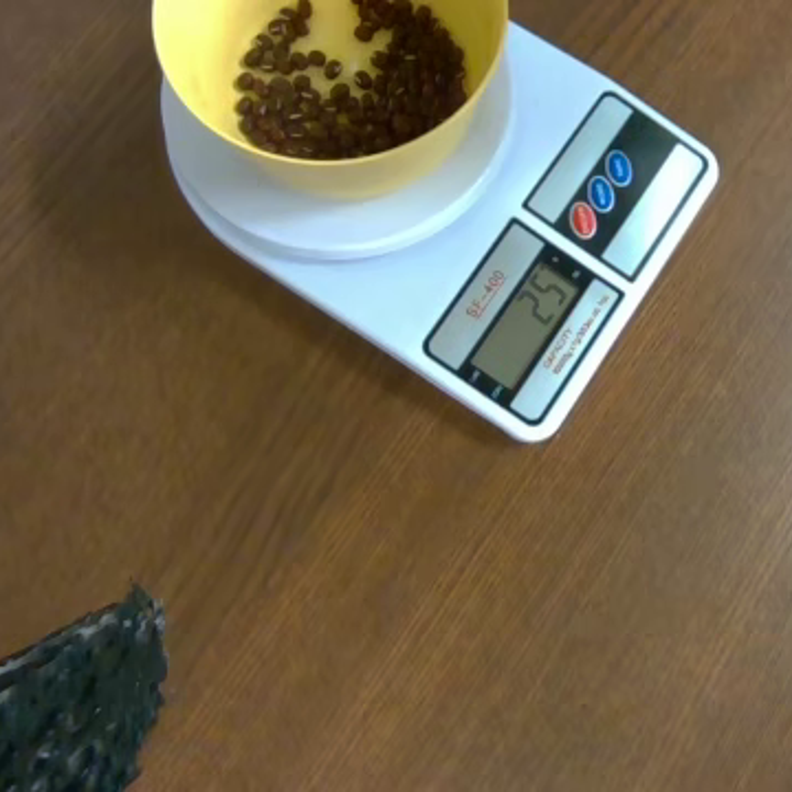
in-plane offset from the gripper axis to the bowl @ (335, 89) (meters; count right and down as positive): -0.066, -0.058
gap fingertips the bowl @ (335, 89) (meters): 0.248
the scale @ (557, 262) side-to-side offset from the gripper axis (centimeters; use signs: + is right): 2.2
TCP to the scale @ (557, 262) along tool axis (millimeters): 215
